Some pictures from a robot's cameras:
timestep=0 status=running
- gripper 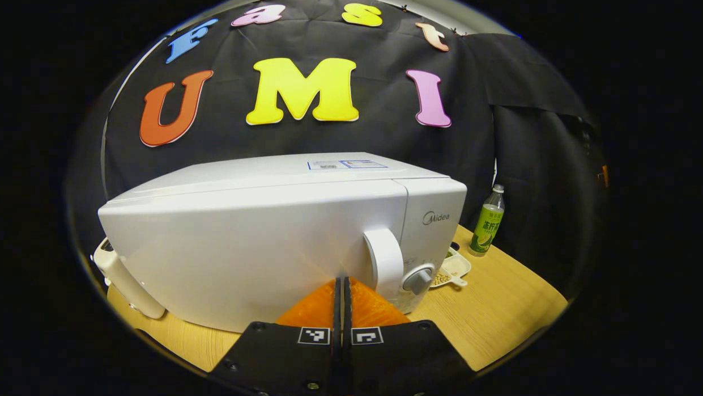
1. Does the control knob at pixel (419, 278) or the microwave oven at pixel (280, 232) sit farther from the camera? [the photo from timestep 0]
the control knob
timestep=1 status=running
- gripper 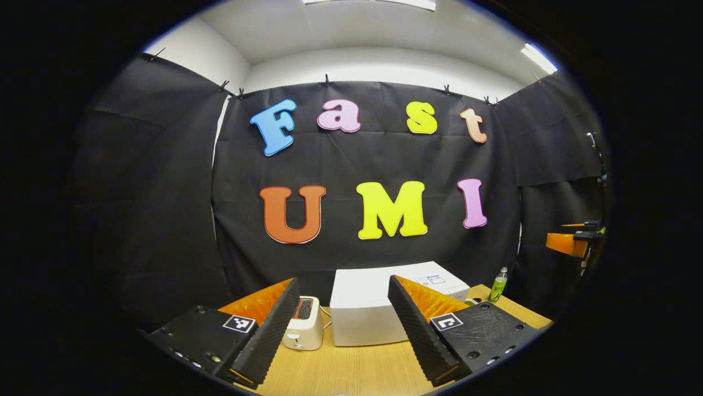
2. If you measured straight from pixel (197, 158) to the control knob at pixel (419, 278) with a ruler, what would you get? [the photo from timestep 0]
about 57.8 cm
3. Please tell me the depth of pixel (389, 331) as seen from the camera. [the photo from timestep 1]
about 34.8 cm
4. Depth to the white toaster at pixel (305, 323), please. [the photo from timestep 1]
about 35.6 cm
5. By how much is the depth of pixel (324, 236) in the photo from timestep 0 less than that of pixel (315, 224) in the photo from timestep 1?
63.2 cm
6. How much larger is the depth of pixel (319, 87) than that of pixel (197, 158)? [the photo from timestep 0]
about 9.0 cm
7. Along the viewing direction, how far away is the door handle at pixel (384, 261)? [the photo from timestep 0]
about 10.8 cm
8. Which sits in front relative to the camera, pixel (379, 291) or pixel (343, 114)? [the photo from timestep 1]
pixel (379, 291)
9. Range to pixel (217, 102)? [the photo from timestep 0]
about 33.5 cm
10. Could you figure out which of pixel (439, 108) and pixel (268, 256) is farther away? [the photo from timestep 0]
pixel (439, 108)
